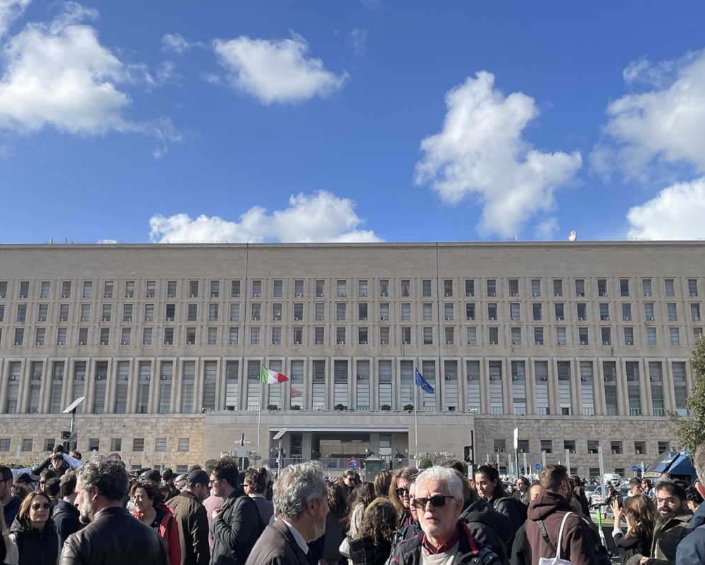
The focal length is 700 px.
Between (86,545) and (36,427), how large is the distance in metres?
60.5

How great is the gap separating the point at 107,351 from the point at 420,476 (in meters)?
61.4

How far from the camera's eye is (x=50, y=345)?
6119 centimetres

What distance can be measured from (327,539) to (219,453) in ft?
164

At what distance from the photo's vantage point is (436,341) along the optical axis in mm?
60765

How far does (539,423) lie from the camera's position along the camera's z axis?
58.1 meters

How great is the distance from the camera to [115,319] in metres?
61.5

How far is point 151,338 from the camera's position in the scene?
2410 inches

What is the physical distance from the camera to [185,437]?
5800cm

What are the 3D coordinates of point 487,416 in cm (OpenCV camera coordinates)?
(1118, 1114, 5799)

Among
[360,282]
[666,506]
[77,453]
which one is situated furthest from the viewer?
[360,282]

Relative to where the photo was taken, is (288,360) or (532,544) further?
(288,360)

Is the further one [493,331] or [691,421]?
[493,331]

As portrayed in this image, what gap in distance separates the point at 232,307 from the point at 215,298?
1.80 m

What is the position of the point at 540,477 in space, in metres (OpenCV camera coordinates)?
(1.60, 1.66, 5.94)

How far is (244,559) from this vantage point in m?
6.40

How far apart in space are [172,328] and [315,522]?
196ft

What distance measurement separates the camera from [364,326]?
6111 cm

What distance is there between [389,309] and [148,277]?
21.8 metres

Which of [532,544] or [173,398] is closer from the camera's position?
[532,544]

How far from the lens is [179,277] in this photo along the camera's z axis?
6229 centimetres

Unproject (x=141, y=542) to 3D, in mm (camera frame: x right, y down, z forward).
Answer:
(-1382, 1701, 4555)

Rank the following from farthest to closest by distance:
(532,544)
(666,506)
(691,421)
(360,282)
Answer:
(360,282)
(691,421)
(666,506)
(532,544)
